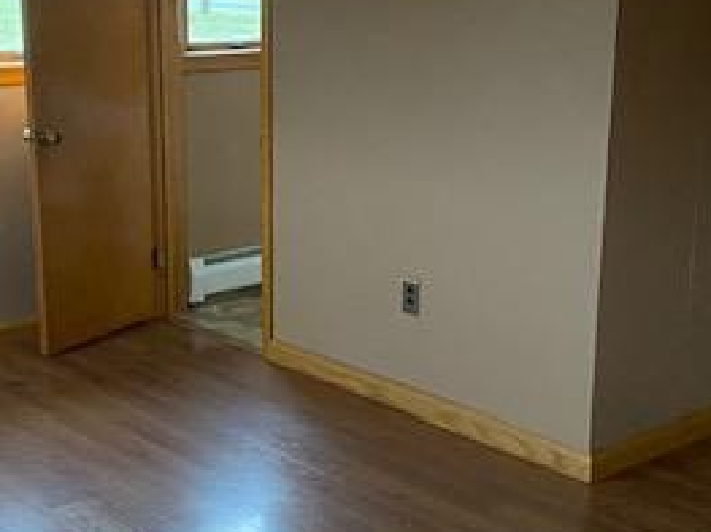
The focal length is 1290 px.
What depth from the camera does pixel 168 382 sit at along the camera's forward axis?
186 inches

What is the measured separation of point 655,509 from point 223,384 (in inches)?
66.8

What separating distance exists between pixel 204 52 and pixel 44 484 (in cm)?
255

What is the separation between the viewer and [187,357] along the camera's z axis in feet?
16.5

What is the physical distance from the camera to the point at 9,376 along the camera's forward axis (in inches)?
188

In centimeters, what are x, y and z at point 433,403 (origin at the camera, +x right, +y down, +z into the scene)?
(26, 46, 434)

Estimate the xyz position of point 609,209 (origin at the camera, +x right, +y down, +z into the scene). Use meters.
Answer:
(0.72, -0.16, 3.73)

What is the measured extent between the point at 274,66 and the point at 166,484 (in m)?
1.67

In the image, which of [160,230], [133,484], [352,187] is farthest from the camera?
[160,230]

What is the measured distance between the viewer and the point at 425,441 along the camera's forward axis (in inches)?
165

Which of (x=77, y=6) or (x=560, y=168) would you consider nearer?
(x=560, y=168)

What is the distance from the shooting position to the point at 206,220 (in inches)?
233

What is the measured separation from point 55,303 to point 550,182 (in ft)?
6.96

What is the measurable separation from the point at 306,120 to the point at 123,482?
1523mm

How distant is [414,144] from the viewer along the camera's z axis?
4250 millimetres

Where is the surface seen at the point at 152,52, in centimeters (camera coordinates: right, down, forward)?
(-83, -87, 526)

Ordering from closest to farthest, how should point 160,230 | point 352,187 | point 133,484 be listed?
1. point 133,484
2. point 352,187
3. point 160,230

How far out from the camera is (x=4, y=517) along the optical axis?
3.55 m

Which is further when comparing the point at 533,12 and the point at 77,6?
the point at 77,6

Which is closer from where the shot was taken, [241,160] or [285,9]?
[285,9]

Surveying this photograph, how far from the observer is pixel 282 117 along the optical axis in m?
4.73

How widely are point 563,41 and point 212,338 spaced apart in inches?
84.9

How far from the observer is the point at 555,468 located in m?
3.95
